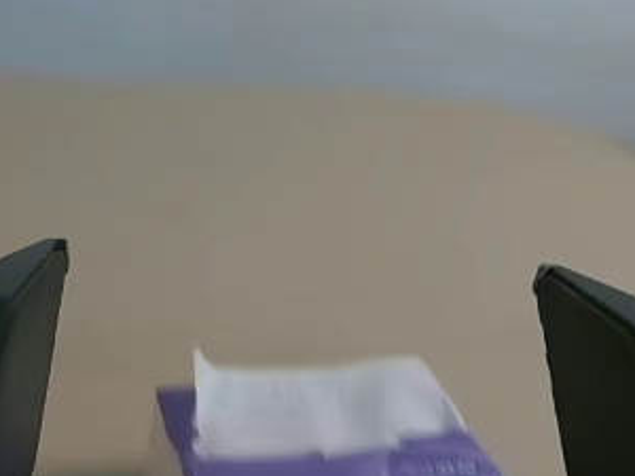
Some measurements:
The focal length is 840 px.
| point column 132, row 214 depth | 597 mm |
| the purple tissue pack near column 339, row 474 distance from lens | 278 mm |
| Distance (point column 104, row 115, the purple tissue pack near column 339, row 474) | 609 mm |
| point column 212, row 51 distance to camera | 1016 mm |
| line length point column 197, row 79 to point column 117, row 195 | 429 mm |
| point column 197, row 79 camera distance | 1022 mm |
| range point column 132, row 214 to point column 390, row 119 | 435 mm |
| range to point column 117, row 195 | 626 mm |
